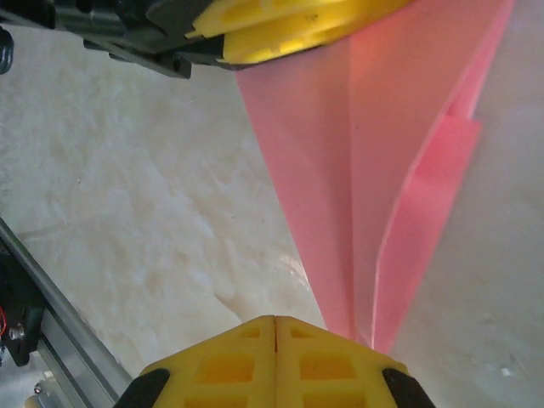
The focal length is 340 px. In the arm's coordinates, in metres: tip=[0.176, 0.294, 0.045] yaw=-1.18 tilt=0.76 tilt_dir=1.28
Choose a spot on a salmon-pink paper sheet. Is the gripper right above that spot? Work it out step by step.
Salmon-pink paper sheet: pixel (367, 131)
Where the gripper would land: (333, 303)
Offset right in the image ≈ 0.013 m
Offset up in the image ≈ 0.062 m
Image right, in the arm's axes = (cos(yaw), sin(yaw)) = (cos(-1.18), sin(-1.18)) = (0.381, -0.925)
Image up, in the arm's axes = (-sin(yaw), cos(yaw)) = (0.925, 0.381)
Move = offset right × image right + offset up × image up = 0.013 × (0.381, -0.925) + 0.062 × (0.925, 0.381) = (0.062, 0.012) m
New position = tip + move = (0.176, 0.294) + (0.062, 0.012) = (0.238, 0.306) m
Length of the move = √(0.062² + 0.012²) = 0.063 m
Lined up (within 0.02 m)? 0.063 ≥ 0.02, so no
